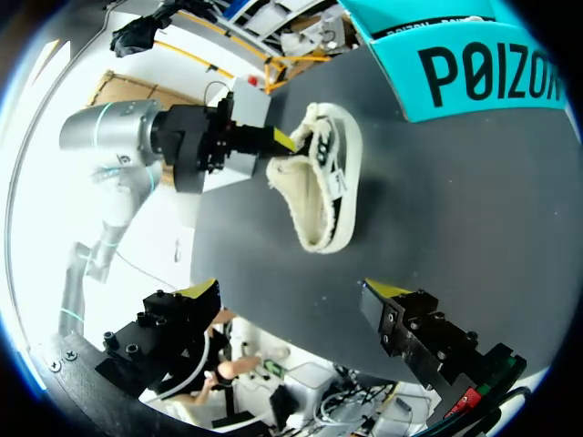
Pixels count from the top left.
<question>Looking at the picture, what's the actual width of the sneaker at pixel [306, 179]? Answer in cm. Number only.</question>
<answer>13.5</answer>
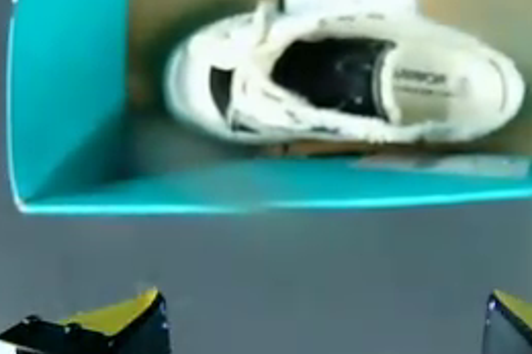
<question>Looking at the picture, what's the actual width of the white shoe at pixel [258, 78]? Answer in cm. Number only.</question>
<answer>7.8</answer>
